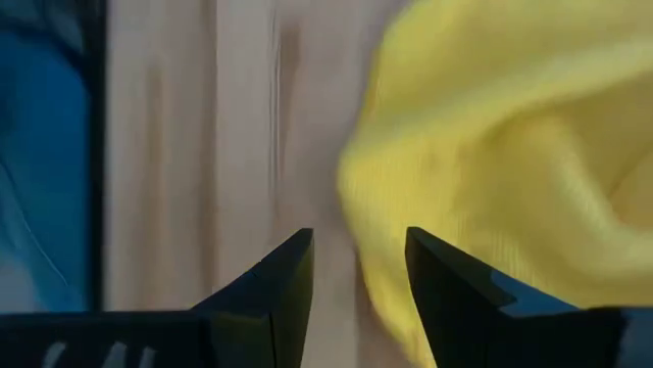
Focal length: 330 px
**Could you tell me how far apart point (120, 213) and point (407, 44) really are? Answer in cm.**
about 21.6cm

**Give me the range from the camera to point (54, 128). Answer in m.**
about 0.254m

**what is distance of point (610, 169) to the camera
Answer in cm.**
about 13.3cm

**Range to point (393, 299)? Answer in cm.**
about 15.3cm

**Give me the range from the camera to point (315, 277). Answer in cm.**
about 18.0cm

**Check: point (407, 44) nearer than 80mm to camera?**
no

